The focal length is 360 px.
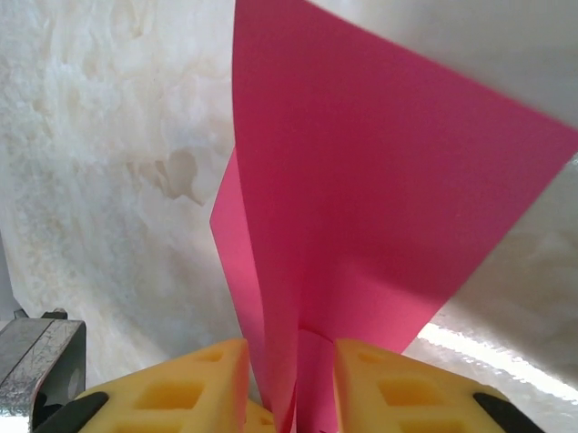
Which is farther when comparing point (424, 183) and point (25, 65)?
point (25, 65)

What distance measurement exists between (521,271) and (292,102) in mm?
84

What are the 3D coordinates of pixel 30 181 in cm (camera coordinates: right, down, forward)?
(-27.4, -3.7, 37.6)

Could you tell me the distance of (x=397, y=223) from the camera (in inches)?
4.10

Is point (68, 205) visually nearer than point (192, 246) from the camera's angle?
No

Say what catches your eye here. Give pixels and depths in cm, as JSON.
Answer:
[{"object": "paper", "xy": [362, 207], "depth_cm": 11.1}, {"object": "marbled tabletop", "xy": [108, 145], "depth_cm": 23.2}]

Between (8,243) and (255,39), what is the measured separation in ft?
1.848

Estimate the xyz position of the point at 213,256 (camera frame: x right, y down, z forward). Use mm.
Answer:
(-37, 20, 177)

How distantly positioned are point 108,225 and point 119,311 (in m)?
0.070

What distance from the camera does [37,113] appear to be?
31.7cm

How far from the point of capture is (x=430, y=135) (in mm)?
94

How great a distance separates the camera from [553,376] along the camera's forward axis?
89 millimetres

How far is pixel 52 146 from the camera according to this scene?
308 mm

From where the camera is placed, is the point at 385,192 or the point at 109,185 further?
the point at 109,185

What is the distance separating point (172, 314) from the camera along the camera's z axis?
0.218 metres

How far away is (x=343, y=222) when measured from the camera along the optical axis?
4.56 inches

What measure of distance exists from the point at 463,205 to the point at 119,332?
0.280 meters

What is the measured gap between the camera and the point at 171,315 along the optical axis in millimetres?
219
